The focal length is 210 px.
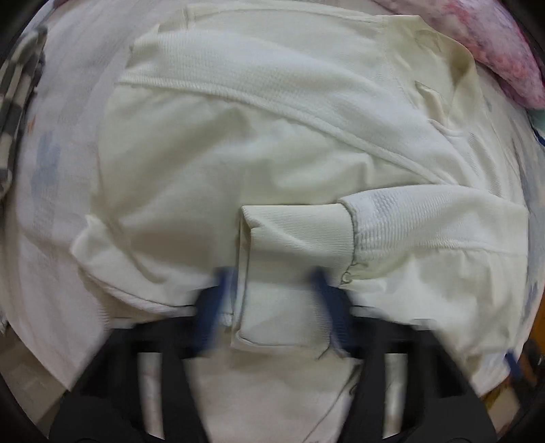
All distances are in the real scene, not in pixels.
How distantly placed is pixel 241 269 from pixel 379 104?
0.524 ft

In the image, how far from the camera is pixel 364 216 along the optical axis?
10.4 cm

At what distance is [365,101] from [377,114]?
1.4 cm

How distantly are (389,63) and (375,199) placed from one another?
15.2 centimetres

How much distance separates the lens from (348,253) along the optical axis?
103 millimetres

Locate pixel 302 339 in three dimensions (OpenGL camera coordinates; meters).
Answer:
(0.017, -0.068, -0.104)

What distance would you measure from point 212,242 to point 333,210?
68 mm

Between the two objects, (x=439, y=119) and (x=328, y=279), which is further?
(x=439, y=119)

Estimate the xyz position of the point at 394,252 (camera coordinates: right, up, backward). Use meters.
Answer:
(0.072, -0.019, -0.109)

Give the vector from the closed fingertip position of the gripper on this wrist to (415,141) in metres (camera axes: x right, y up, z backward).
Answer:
(0.119, 0.100, -0.006)

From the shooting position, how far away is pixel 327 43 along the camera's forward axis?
0.130 metres

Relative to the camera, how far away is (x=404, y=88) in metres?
0.138

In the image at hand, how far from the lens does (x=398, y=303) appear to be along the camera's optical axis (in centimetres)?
11.3

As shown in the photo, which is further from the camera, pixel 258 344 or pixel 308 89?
pixel 308 89

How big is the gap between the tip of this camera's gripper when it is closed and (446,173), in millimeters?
176

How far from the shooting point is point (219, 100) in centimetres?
10.6

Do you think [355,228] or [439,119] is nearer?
[355,228]

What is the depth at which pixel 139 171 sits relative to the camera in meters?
0.102

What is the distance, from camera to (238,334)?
100mm

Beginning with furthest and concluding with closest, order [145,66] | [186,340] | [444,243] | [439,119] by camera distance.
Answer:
1. [439,119]
2. [444,243]
3. [145,66]
4. [186,340]

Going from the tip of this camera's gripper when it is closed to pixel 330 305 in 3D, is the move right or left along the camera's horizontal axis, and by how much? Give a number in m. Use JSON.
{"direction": "right", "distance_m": 0.025}

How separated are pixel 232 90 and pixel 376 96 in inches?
4.54

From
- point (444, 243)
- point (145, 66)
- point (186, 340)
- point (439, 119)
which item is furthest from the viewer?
point (439, 119)

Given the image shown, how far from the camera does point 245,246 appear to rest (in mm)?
107

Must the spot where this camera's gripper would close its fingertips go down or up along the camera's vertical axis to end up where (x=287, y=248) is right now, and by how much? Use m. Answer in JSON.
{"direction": "up", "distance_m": 0.021}

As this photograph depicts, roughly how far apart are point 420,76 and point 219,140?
218 mm

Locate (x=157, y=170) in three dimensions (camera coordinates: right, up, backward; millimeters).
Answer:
(-66, 28, -105)
